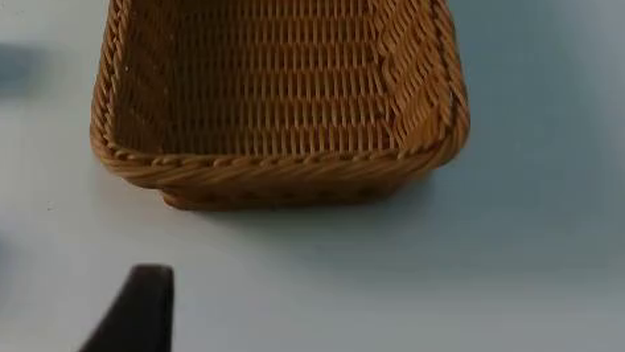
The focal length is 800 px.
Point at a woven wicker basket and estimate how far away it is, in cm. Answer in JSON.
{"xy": [280, 68], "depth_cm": 52.7}
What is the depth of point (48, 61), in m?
0.555
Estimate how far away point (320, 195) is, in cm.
44.5
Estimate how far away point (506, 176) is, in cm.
46.1
